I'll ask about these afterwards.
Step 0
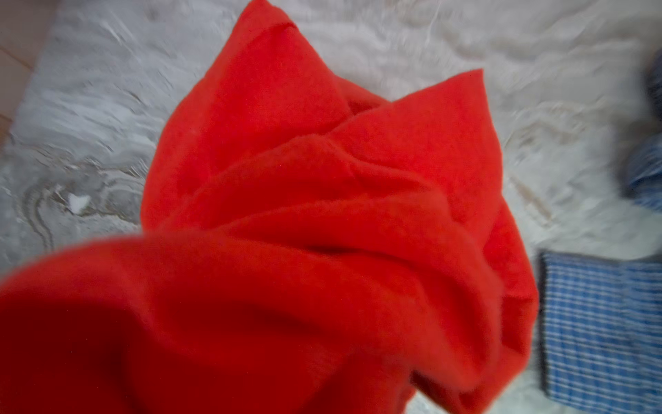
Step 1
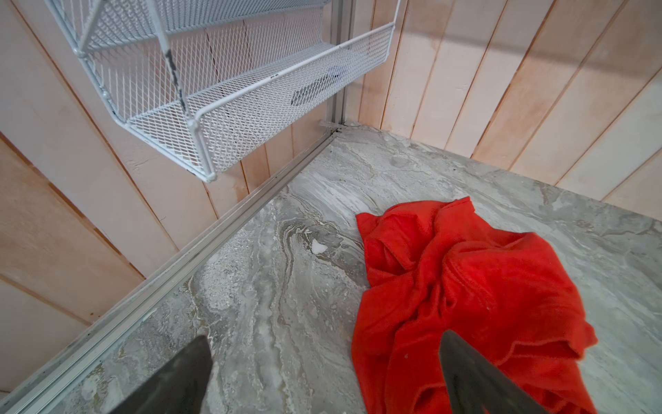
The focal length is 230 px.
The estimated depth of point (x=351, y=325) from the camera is 23.0 centimeters.
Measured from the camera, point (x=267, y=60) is 31.0 centimeters away.
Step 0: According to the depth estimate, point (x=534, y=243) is 18.9 centimeters from the camera.
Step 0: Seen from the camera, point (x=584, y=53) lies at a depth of 22.8 centimeters.
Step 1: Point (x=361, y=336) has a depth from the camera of 19.9 centimeters.
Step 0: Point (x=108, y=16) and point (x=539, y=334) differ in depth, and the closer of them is point (x=539, y=334).
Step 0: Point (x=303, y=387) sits 6.7 centimeters from the camera.
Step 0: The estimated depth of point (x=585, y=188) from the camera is 19.8 centimeters.
